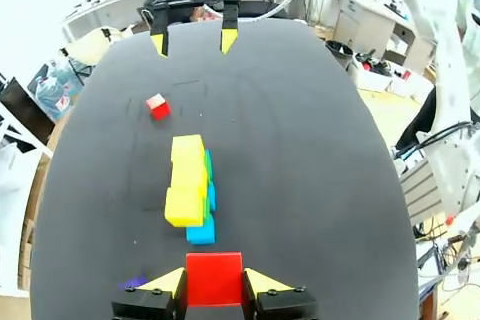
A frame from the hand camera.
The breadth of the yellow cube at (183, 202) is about 35 mm.
